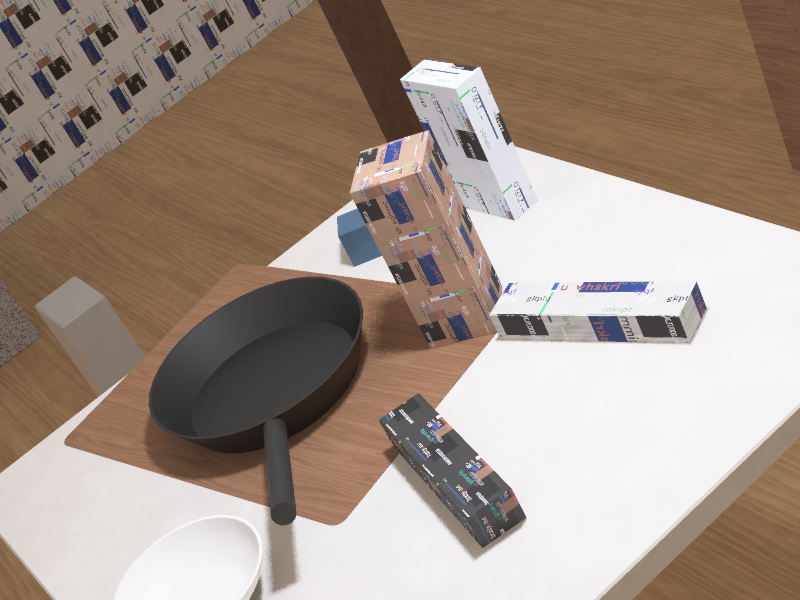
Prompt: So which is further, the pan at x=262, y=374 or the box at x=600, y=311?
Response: pan

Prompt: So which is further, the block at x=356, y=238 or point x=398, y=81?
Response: point x=398, y=81

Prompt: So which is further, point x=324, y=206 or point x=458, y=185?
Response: point x=324, y=206

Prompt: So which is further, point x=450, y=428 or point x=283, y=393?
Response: point x=283, y=393

